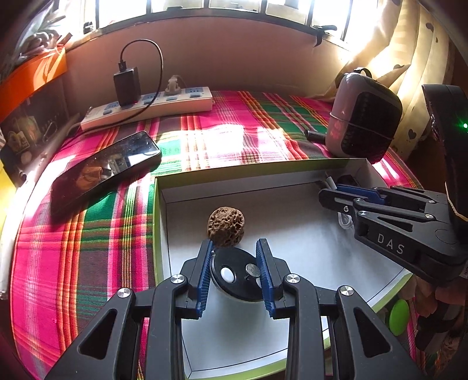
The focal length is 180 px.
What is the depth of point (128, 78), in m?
0.211
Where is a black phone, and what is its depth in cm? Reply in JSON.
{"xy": [135, 155], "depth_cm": 18.2}
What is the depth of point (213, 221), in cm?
12.3
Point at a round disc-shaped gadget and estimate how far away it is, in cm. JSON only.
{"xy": [230, 263], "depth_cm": 10.3}
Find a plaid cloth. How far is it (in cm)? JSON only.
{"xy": [85, 256], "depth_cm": 11.5}
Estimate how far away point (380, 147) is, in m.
0.195
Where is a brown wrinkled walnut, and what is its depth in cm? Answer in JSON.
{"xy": [225, 229], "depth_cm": 11.9}
